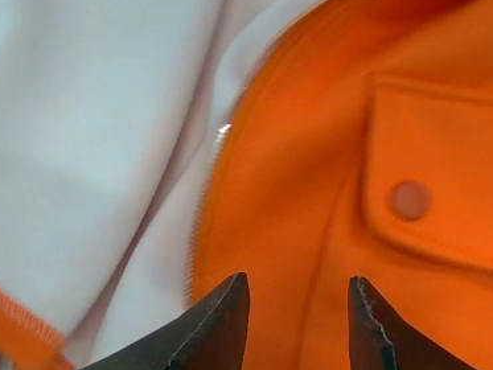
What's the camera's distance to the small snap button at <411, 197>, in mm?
205 millimeters
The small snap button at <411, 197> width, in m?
0.016 meters
